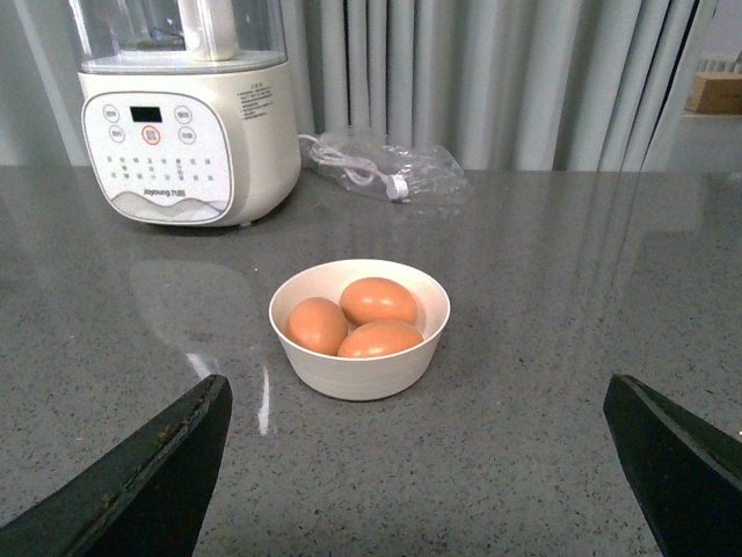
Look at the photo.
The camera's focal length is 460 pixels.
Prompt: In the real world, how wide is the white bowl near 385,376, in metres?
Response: Best guess: 0.11 m.

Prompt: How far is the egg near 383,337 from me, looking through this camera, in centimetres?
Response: It's about 28 cm away.

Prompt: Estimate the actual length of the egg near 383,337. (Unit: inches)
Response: Looks like 2 in.

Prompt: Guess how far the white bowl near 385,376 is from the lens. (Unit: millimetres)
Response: Somewhere near 275 mm.

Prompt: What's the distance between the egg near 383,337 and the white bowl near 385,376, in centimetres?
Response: Straight line: 2 cm.

